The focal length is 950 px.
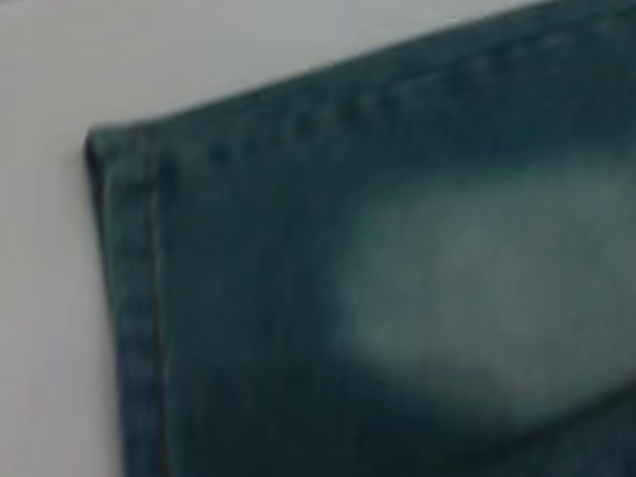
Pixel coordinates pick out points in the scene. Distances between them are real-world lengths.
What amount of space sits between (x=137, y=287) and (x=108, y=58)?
120 millimetres

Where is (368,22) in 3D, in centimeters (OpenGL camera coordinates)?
(2.2, 9.4, -41.2)

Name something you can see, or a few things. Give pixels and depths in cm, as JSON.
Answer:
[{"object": "shorts", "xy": [111, 153], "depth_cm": 37.0}]

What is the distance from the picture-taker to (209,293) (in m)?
0.337

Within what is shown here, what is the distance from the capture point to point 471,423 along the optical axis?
0.310 meters

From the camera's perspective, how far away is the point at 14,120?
0.390 metres

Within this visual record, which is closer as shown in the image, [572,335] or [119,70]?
[572,335]

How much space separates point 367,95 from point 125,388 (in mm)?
152

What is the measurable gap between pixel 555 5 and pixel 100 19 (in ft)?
0.648

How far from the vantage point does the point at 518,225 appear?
0.350 metres

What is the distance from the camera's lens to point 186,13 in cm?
42.0

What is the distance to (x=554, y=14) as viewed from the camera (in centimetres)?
40.3

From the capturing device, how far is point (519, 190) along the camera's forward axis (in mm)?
358

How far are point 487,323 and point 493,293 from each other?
0.012 metres

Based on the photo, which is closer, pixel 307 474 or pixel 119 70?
pixel 307 474

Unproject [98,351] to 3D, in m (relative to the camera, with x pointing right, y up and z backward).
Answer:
(-0.076, -0.040, -0.330)

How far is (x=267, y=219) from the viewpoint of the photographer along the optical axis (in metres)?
0.353
